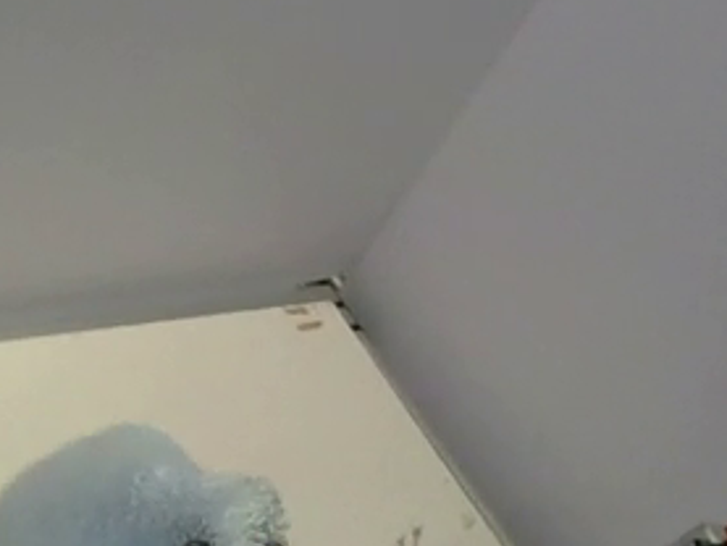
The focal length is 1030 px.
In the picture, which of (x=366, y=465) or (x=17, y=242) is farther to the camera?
(x=366, y=465)

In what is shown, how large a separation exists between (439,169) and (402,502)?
303 mm

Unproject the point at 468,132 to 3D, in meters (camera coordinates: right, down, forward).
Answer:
(0.089, -0.119, 0.913)

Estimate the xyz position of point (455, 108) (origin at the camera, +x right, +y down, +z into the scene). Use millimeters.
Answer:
(77, -138, 904)

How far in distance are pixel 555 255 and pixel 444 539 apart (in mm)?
249

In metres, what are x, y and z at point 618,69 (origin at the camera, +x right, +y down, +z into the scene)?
(0.192, -0.153, 0.814)

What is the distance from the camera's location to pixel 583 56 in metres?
0.833

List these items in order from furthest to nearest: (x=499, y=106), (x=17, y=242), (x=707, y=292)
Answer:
(x=499, y=106) > (x=707, y=292) > (x=17, y=242)

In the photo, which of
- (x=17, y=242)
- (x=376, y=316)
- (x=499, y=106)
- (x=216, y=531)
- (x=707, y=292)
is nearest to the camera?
(x=216, y=531)

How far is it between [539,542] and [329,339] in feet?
0.839

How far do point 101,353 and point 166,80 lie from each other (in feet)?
0.734

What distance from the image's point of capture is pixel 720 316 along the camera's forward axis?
2.522ft

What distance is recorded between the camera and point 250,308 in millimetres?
926

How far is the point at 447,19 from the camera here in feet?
2.640

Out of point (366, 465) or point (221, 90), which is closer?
point (221, 90)

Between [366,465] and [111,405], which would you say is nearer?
[111,405]

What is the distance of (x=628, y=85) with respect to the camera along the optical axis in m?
0.808

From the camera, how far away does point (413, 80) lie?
0.835m

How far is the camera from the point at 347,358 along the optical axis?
92.2cm

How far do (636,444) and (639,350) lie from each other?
0.076 m

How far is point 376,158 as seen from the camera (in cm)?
89.2

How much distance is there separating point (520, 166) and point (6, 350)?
1.448 ft

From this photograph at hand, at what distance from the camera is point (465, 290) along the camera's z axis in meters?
0.927
